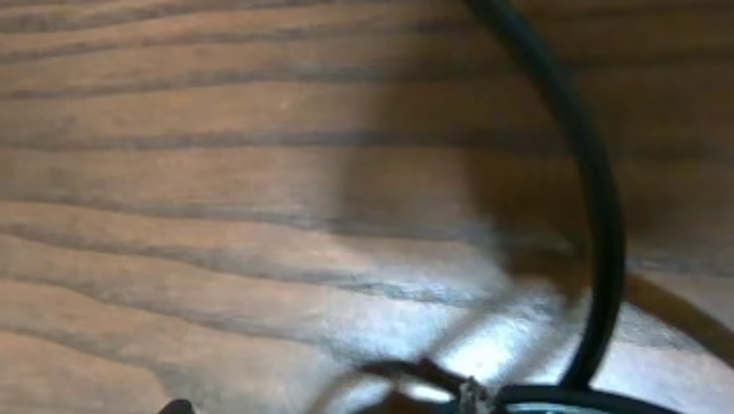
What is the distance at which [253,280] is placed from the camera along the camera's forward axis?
0.137 m

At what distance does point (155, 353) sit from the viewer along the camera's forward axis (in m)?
0.149

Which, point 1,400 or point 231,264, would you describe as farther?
point 1,400

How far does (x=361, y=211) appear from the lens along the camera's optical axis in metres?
0.127

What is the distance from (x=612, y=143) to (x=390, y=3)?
4.4 centimetres

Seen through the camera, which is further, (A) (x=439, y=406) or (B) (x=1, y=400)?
(B) (x=1, y=400)

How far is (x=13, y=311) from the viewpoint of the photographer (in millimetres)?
160

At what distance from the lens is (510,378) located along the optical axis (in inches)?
4.94

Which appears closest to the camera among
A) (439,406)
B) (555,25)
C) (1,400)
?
(555,25)

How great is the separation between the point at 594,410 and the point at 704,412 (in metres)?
0.019

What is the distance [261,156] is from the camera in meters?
0.131

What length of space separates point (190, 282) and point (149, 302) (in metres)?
0.013

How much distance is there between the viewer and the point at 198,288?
0.466ft

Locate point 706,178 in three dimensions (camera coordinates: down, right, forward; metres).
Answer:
(-0.004, 0.053, 0.109)

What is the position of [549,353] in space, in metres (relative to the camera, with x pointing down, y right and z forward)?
(0.027, 0.033, 0.122)

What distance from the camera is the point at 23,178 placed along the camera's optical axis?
150 mm

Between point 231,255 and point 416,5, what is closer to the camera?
point 416,5

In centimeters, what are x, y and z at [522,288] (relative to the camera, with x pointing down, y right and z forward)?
(1.5, 2.8, 12.1)

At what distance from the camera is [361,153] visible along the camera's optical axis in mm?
125

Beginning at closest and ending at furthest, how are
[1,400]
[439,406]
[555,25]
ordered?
[555,25]
[439,406]
[1,400]

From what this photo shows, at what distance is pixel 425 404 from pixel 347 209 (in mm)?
42

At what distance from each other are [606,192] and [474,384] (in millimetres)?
42

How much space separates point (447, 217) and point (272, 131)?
0.038m
